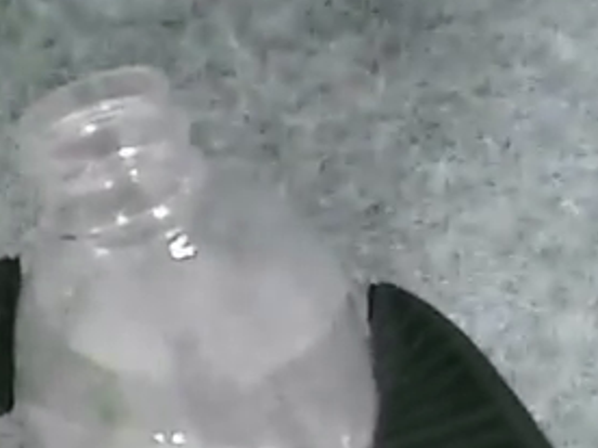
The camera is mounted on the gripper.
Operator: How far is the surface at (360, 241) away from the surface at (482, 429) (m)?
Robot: Roughly 0.050 m
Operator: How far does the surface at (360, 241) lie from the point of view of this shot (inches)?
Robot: Roughly 6.0 in
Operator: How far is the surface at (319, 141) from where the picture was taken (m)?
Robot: Roughly 0.145 m
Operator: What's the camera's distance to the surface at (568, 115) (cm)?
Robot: Roughly 14.9 cm
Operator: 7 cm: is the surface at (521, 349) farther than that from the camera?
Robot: Yes
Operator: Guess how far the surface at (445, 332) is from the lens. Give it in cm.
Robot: Roughly 12.3 cm
